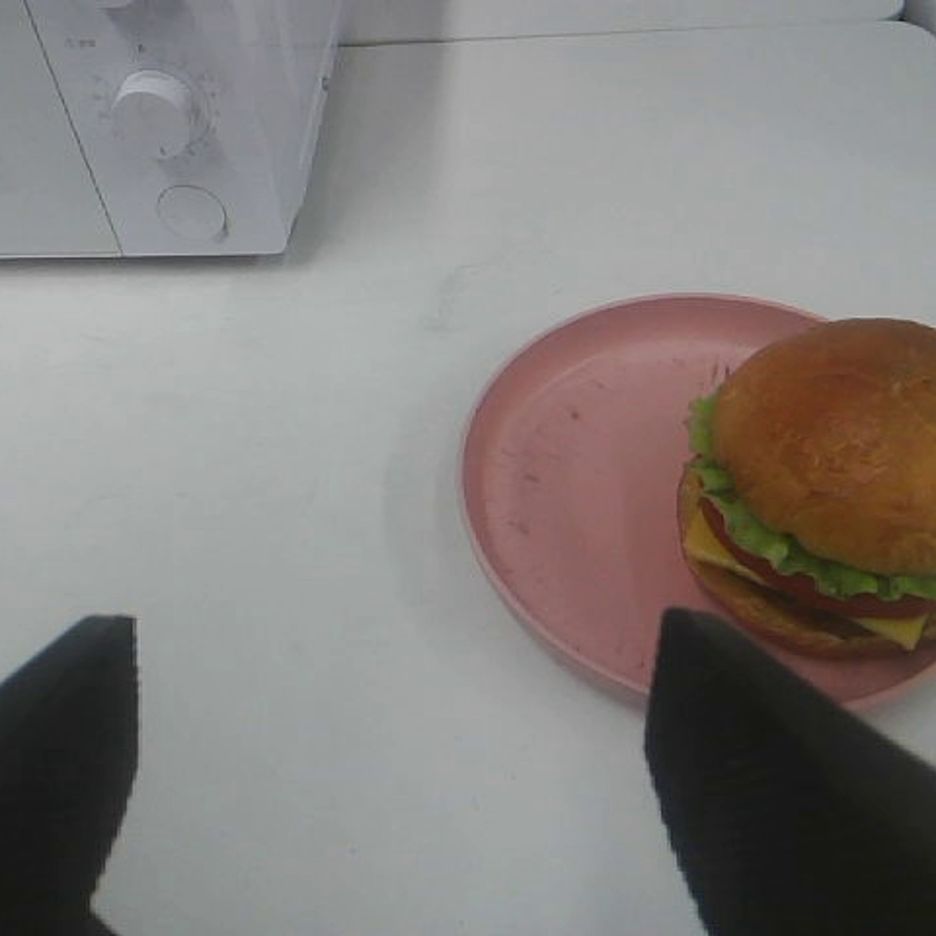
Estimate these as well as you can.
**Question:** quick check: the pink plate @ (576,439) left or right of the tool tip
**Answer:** For the pink plate, it's right.

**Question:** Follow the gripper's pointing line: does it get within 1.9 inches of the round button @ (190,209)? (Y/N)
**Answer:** N.

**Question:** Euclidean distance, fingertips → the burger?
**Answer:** Around 9.5 inches, I'd say.

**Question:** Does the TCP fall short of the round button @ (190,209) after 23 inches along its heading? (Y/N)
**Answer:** N.

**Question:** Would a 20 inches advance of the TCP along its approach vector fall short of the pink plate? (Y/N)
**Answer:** N.

